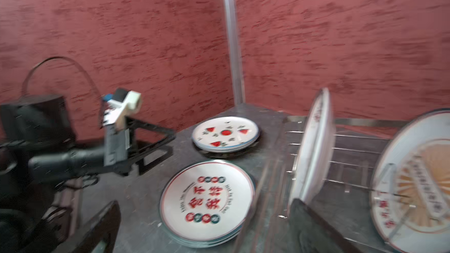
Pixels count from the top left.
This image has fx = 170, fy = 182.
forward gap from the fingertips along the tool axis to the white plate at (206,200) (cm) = 18.3
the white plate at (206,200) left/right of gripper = right
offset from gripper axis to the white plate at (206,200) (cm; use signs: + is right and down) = (1.1, 22.9)
